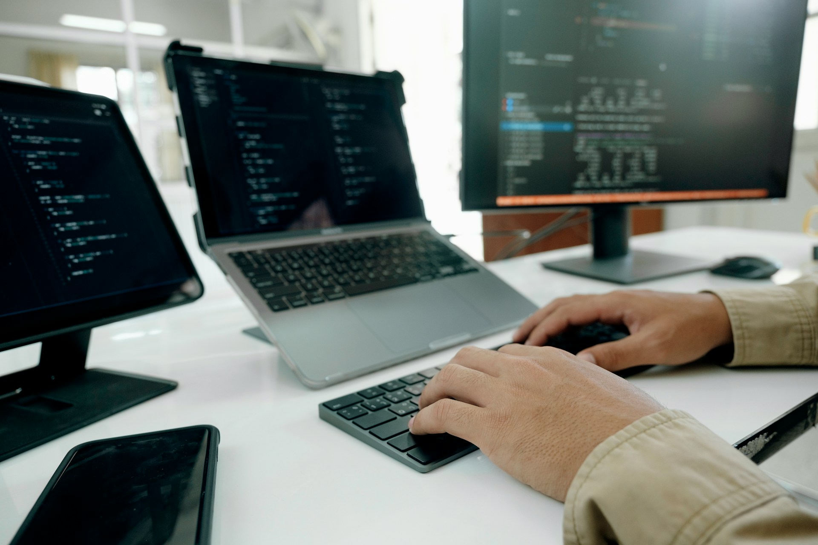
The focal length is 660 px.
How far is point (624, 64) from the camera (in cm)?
89.8
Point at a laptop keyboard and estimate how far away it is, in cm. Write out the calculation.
Pixel: (347, 268)
Edges: (247, 278), (473, 265)
Size in the image = sqrt((473 - 247)**2 + (278 - 265)**2) = 226 px
True size ~ 24.7 cm
Depth = focal length * true size / size in the image = 660 * 24.7 / 226 = 72.1 cm
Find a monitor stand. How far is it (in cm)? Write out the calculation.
Pixel: (621, 255)
Edges: (544, 263), (711, 266)
Size in the image = sqrt((711 - 544)**2 + (266 - 263)**2) = 167 px
True size ~ 25.3 cm
Depth = focal length * true size / size in the image = 660 * 25.3 / 167 = 100.0 cm
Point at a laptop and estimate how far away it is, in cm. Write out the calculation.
Pixel: (326, 216)
Edges: (175, 43), (433, 351)
Size in the image = sqrt((433 - 175)**2 + (351 - 43)**2) = 402 px
True size ~ 44.4 cm
Depth = focal length * true size / size in the image = 660 * 44.4 / 402 = 72.9 cm
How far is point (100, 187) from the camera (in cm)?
59.4
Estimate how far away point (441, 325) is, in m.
0.676
